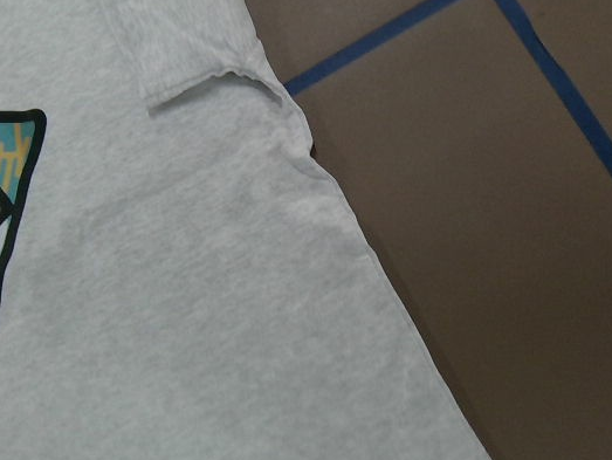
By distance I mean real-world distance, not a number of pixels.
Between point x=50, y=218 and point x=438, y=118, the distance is 24.1 cm.
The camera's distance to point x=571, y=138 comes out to 28.3 cm.
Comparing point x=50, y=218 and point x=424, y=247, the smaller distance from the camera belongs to point x=424, y=247.
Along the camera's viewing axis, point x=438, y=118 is 29.9 cm out.
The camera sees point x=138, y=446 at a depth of 30.8 cm.
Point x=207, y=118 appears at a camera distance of 32.6 cm.
